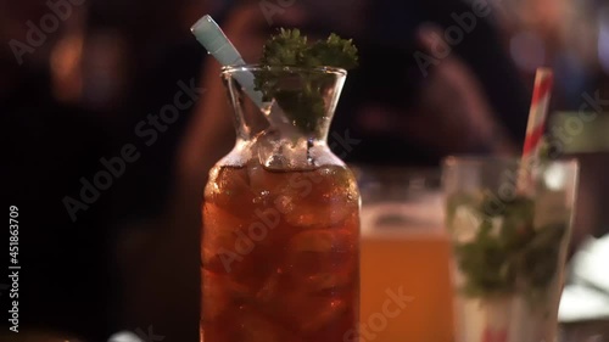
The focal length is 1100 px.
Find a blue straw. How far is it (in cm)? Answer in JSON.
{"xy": [224, 52], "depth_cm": 59.2}
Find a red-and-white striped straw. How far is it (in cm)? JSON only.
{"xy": [535, 127], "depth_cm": 60.7}
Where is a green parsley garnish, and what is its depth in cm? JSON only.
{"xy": [506, 247], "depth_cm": 59.7}
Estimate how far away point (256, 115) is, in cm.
59.1
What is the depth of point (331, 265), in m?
0.581
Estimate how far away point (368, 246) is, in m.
0.678
